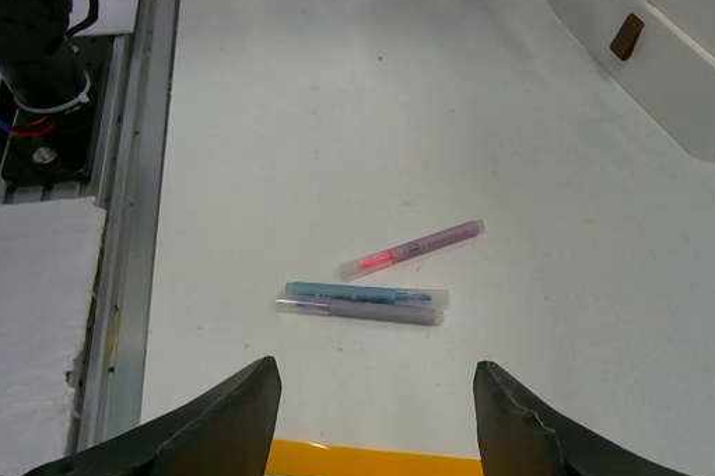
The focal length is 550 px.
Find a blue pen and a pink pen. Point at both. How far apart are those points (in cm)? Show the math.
Blue pen: pixel (434, 298), depth ≈ 40.3 cm
Pink pen: pixel (353, 269), depth ≈ 41.5 cm
Offset in the image plane ≈ 6.5 cm
Depth offset = 41.5 - 40.3 = 1.2 cm
Total distance = √(offset in the image plane² + depth offset²) = √(6.5² + 1.2²) = 6.6 cm
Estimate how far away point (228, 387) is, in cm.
12.1
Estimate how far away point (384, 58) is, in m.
0.561
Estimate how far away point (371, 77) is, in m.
0.544
